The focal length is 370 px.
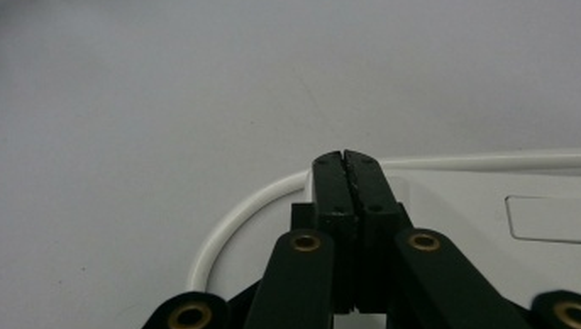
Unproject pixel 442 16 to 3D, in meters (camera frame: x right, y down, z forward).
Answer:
(0.084, -0.082, 0.197)

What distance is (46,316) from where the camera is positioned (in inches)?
5.61

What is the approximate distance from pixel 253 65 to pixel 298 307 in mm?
166

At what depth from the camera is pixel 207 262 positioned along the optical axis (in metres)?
0.139

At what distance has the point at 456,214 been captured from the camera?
108 mm

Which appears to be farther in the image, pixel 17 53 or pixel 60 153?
pixel 17 53

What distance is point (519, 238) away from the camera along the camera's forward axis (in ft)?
0.329

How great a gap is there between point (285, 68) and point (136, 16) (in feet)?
0.416

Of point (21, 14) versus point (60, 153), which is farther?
point (21, 14)

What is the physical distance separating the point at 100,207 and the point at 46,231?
0.024 meters

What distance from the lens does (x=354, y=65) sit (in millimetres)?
188

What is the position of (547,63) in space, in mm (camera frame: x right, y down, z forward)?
(121, -48, 165)

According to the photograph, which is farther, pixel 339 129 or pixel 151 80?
pixel 151 80

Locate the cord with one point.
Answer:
[241,216]

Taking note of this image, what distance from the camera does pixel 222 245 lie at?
14.3 centimetres

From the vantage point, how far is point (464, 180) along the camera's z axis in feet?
0.371

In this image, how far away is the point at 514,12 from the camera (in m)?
0.188

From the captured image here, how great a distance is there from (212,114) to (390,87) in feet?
0.291
